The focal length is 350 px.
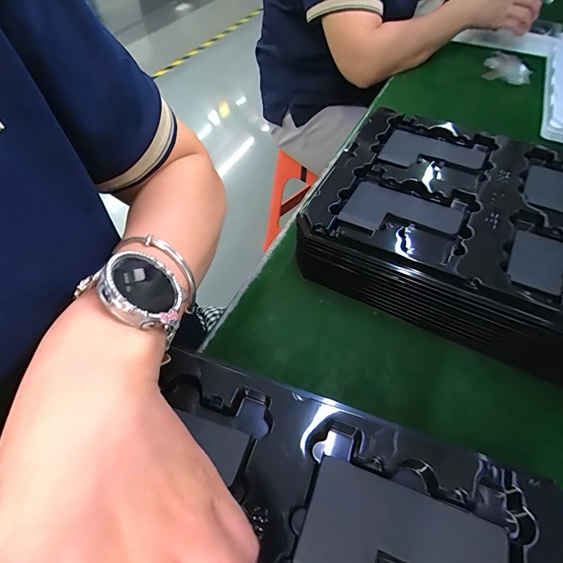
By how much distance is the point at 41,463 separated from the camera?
0.133 meters

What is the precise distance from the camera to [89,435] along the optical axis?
142 millimetres

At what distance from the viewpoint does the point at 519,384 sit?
0.284 meters

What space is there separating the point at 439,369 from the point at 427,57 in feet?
1.885

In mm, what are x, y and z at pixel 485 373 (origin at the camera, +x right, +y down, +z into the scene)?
(165, 75, 286)

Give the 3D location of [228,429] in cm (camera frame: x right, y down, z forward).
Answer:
(-3.1, 8.6, 20.6)

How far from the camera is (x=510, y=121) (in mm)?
632

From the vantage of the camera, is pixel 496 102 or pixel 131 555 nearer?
pixel 131 555

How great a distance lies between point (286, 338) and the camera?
0.989 feet

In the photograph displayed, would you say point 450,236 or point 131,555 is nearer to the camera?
point 131,555

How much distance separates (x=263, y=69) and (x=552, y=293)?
0.825 m

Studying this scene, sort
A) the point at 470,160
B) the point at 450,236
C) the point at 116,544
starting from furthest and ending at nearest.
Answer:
the point at 470,160 > the point at 450,236 > the point at 116,544

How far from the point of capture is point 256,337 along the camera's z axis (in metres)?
0.305

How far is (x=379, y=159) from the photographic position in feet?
1.167

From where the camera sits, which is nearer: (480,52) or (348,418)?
(348,418)

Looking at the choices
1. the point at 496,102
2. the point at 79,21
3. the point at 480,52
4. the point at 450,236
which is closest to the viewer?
the point at 79,21

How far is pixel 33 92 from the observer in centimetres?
17.5

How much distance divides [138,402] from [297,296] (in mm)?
196

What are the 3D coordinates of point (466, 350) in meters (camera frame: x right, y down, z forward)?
(0.156, 0.059, 0.298)

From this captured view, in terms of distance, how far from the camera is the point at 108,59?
0.725ft

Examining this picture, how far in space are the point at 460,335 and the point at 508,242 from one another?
0.084 m

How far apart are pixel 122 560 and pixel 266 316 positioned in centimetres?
21.0

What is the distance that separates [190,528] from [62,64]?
9.34 inches
